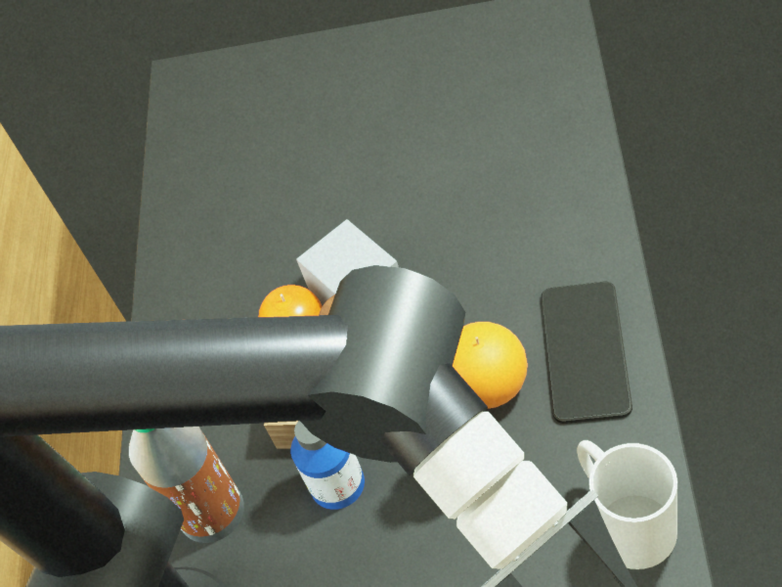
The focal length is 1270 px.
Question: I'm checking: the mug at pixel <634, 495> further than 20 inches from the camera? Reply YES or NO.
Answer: YES.

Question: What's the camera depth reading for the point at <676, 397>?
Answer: Roughly 82.8 inches.

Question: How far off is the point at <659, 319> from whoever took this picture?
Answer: Roughly 86.4 inches.

